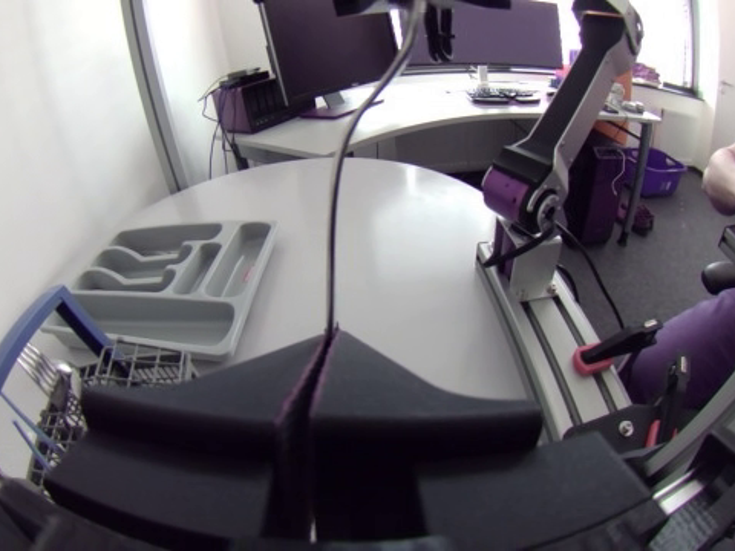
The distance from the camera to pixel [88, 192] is 711mm.
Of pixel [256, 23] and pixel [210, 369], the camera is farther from pixel [256, 23].
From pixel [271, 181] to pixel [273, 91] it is 658mm.
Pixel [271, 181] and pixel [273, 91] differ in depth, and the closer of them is pixel [271, 181].
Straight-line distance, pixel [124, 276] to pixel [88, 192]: 436mm.
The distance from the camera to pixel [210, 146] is 1493mm.
